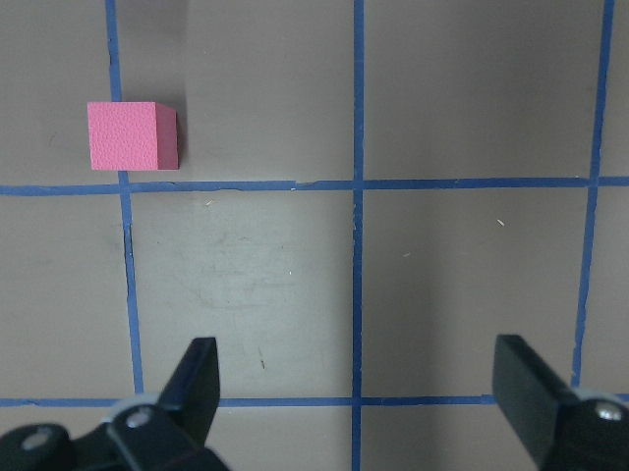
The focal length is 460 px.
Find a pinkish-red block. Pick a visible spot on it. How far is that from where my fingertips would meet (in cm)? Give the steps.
Where the fingertips would meet: pixel (355, 345), depth ~ 15.9 cm
Pinkish-red block: pixel (132, 132), depth ~ 40.5 cm
Forward = object depth - fingertip depth = 40.5 - 15.9 = 24.6 cm
Right of the fingertips ~ -18.0 cm
Down from the fingertips ~ -12.8 cm
Distance = sqrt(forward**2 + right**2 + down**2) = sqrt(24.6**2 + (-18.0)**2 + (-12.8)**2) = 33.1 cm
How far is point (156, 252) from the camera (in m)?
0.484
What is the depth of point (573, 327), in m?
0.494
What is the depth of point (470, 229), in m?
0.477
